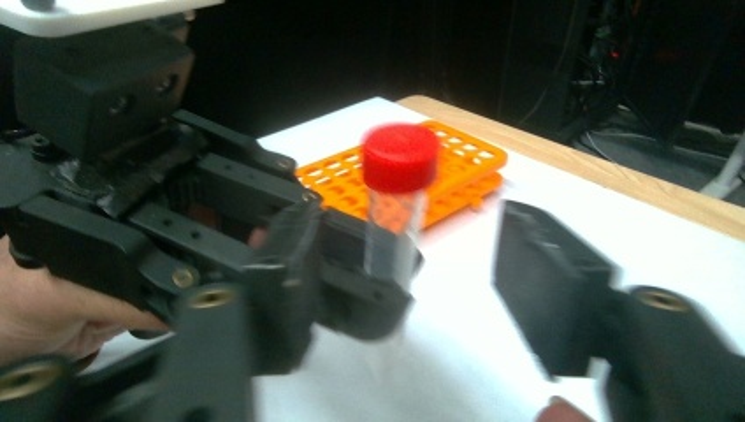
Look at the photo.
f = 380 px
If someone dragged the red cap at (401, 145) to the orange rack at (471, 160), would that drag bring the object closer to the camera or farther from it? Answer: farther
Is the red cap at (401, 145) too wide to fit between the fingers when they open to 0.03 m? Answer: no
